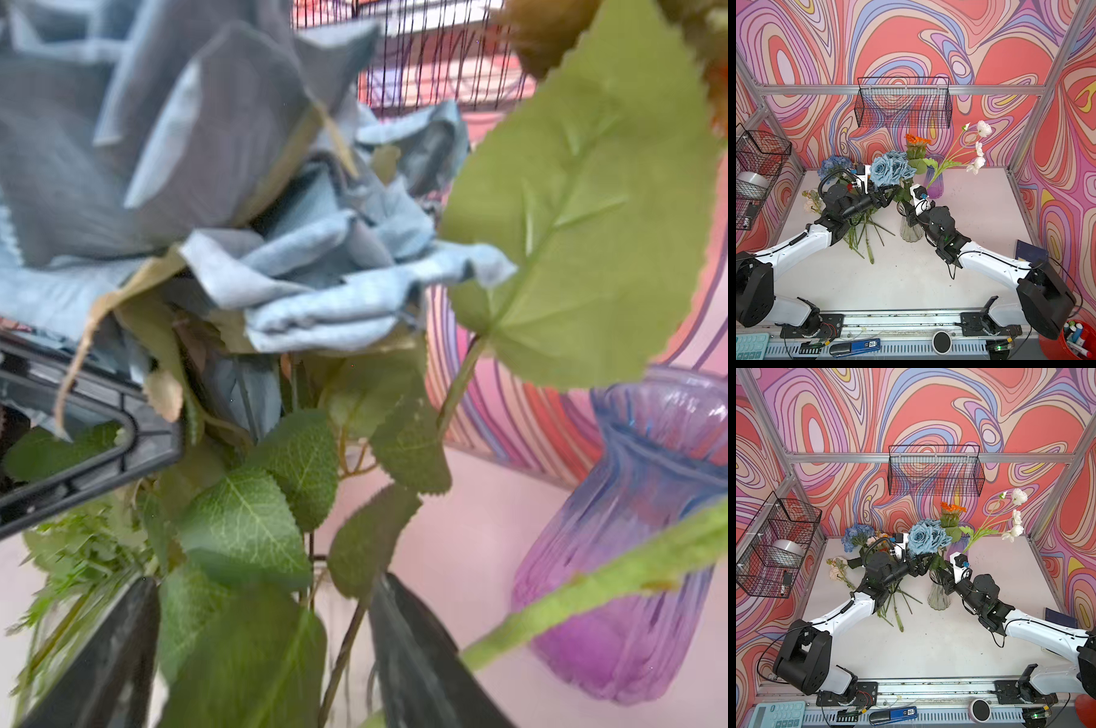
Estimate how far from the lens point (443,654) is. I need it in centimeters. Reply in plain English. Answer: I'd estimate 7.4 centimeters.
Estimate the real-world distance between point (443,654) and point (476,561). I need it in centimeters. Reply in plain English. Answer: About 40.7 centimeters, straight-line.
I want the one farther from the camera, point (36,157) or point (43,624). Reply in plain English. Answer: Probably point (43,624).
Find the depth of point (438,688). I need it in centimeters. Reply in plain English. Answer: That's 6.9 centimeters.
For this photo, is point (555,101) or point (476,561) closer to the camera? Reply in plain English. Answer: It's point (555,101).
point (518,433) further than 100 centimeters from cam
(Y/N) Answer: N
